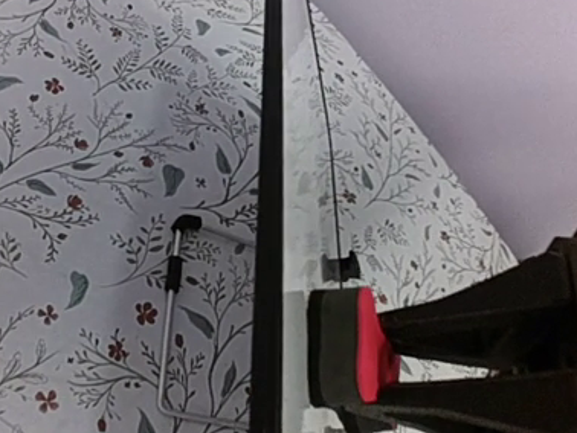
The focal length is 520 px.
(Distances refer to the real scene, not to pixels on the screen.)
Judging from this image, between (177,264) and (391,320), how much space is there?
22.9cm

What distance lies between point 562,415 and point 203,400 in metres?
0.247

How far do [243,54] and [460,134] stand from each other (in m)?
0.372

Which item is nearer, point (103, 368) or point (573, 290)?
point (573, 290)

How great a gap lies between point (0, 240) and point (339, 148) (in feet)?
1.271

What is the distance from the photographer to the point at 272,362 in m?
0.096

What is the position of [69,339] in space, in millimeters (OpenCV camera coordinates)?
(-134, 76, 293)

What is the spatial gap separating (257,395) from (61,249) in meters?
0.270

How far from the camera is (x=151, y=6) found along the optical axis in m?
0.513

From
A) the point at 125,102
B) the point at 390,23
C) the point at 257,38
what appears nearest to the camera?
the point at 125,102

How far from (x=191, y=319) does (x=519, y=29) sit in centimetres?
59.6

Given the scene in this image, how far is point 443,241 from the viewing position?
0.624 metres

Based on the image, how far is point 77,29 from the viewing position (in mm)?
430

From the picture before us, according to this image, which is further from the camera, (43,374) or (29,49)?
(29,49)

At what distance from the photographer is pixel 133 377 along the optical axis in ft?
1.009

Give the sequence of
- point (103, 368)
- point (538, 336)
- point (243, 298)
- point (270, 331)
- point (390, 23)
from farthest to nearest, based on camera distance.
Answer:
point (390, 23), point (243, 298), point (103, 368), point (538, 336), point (270, 331)

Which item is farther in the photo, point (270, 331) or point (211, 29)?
point (211, 29)

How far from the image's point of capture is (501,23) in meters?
0.664

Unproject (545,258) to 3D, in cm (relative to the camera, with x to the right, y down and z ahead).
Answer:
(8.6, 1.4, 16.0)

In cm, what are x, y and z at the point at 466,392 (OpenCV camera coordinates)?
(5.5, 5.4, 14.9)

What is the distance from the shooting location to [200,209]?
41.3cm

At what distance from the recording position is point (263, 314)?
0.338 feet

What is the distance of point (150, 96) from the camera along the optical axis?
442 mm
